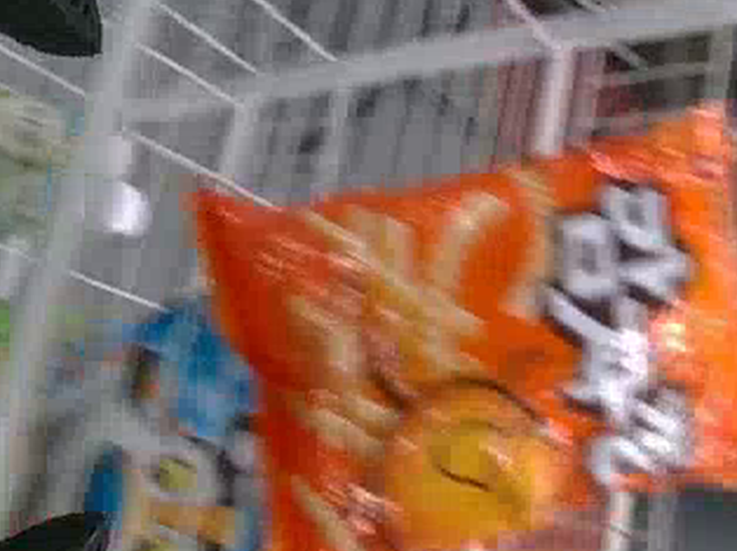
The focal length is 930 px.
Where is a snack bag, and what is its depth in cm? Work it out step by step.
Location: (489, 350)
Edges: (460, 178), (524, 529)
Apparent size = √((524 − 460)² + (529 − 178)²) = 357 px
Actual size ≈ 13.6 cm
Depth = focal length × actual size / apparent size = 930 × 13.6 / 357 = 35.4 cm
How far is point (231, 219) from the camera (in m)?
0.336
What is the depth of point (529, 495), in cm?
34.2
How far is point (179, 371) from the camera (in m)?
0.476
